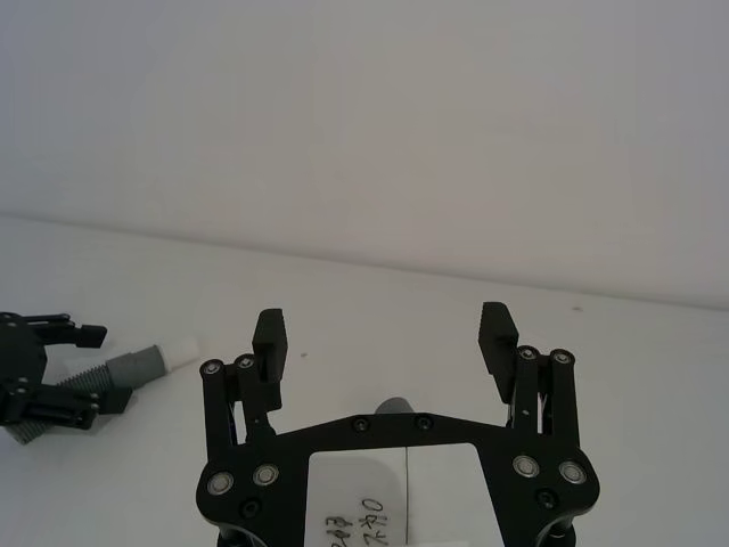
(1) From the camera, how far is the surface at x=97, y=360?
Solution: 35.2 centimeters.
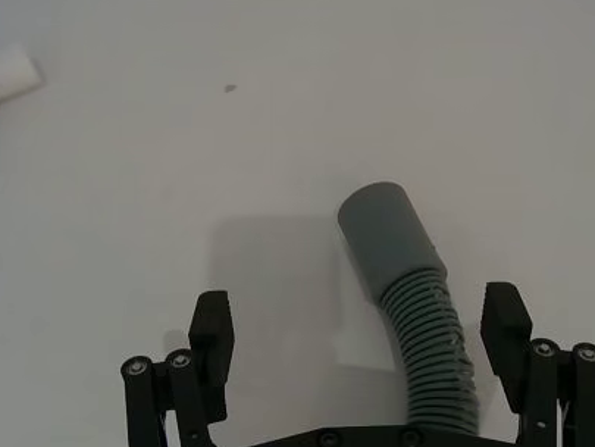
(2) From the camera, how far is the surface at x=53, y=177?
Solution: 24.0 centimeters.
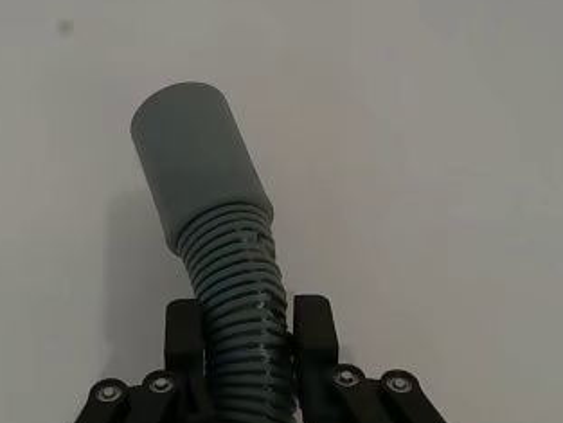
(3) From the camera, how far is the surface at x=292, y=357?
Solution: 16.2 centimeters.
